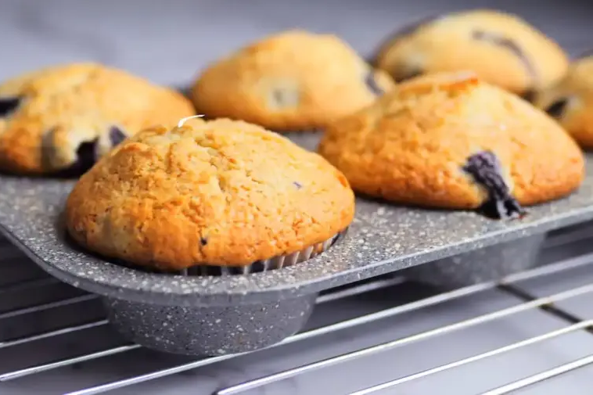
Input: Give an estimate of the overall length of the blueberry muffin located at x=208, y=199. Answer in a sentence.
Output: It's 7.6 centimeters long.
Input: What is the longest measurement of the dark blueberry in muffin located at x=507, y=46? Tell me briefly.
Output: Around 2.8 centimeters, longest side.
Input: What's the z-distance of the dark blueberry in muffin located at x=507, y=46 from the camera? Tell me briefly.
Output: Looks like 50.9 centimeters.
